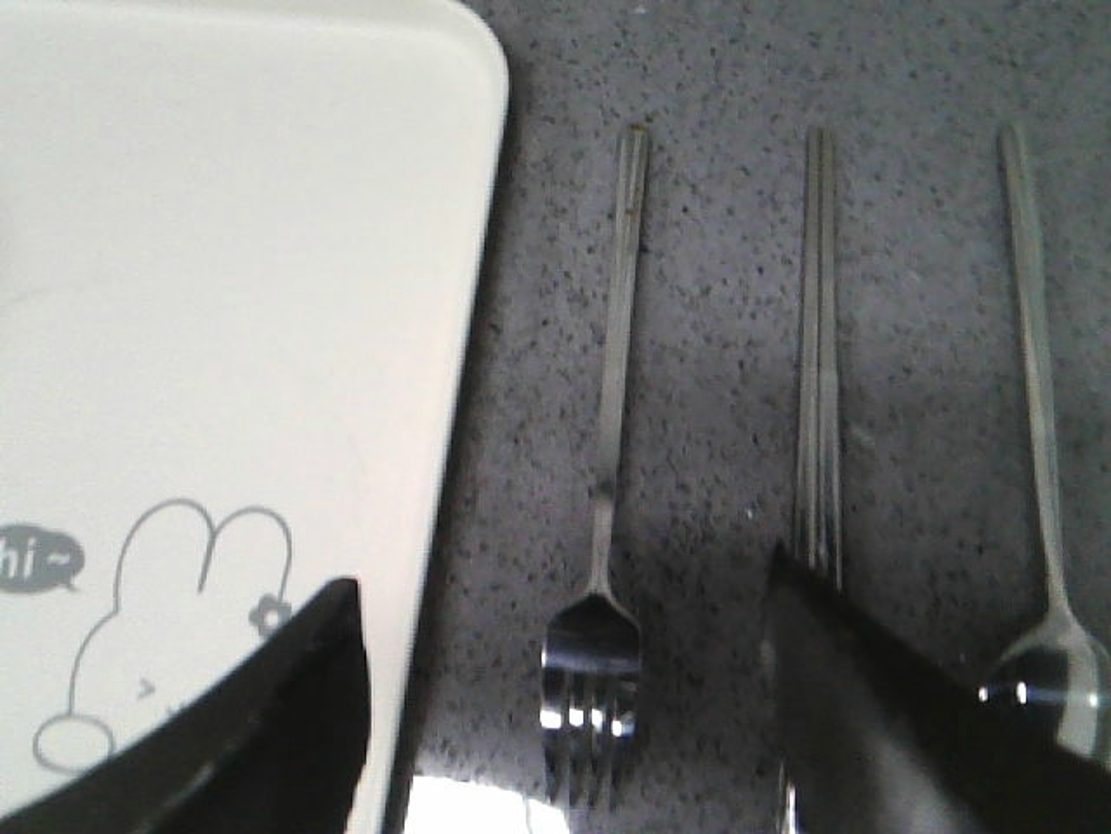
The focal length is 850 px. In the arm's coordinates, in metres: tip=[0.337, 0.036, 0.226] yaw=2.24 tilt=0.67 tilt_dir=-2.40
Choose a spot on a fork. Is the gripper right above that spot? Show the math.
Fork: pixel (592, 642)
Going straight down, the gripper lands at: (595, 650)
Gap right in the image: about -0.001 m
Gap up in the image: about 0.002 m
Image right, in the arm's axes = (cos(yaw), sin(yaw)) = (cos(2.24), sin(2.24)) = (-0.620, 0.784)
Image up, in the arm's axes = (-sin(yaw), cos(yaw)) = (-0.784, -0.620)
Move = gap right * image right + gap up * image up = -0.001 * (-0.620, 0.784) + 0.002 * (-0.784, -0.620) = (-0.001, -0.002) m
Goal = tip + move = (0.337, 0.036) + (-0.001, -0.002) = (0.336, 0.034) m
Distance to move = sqrt((-0.001)^2 + (-0.002)^2) = 0.002 m
Lined up (within 0.02 m)? 0.002 < 0.02, so yes
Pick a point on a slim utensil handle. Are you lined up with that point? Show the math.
Slim utensil handle: pixel (634, 139)
Going straight down, the gripper lands at: (595, 650)
Gap right in the image: about 0.017 m
Gap up in the image: about 0.147 m
Image right, in the arm's axes = (cos(yaw), sin(yaw)) = (cos(2.24), sin(2.24)) = (-0.620, 0.784)
Image up, in the arm's axes = (-sin(yaw), cos(yaw)) = (-0.784, -0.620)
Move = gap right * image right + gap up * image up = 0.017 * (-0.620, 0.784) + 0.147 * (-0.784, -0.620) = (-0.126, -0.078) m
Goal = tip + move = (0.337, 0.036) + (-0.126, -0.078) = (0.211, -0.042) m
Distance to move = sqrt((-0.126)^2 + (-0.078)^2) = 0.148 m
Lined up (within 0.02 m)? 0.148 >= 0.02, so no
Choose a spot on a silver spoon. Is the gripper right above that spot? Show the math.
Silver spoon: pixel (1051, 678)
Going straight down, the gripper lands at: (595, 650)
Gap right in the image: about 0.107 m
Gap up in the image: about -0.008 m
Image right, in the arm's axes = (cos(yaw), sin(yaw)) = (cos(2.24), sin(2.24)) = (-0.620, 0.784)
Image up, in the arm's axes = (-sin(yaw), cos(yaw)) = (-0.784, -0.620)
Move = gap right * image right + gap up * image up = 0.107 * (-0.620, 0.784) + (-0.008) * (-0.784, -0.620) = (-0.060, 0.089) m
Goal = tip + move = (0.337, 0.036) + (-0.060, 0.089) = (0.277, 0.125) m
Distance to move = sqrt((-0.060)^2 + 0.089^2) = 0.107 m
Lined up (within 0.02 m)? 0.107 >= 0.02, so no
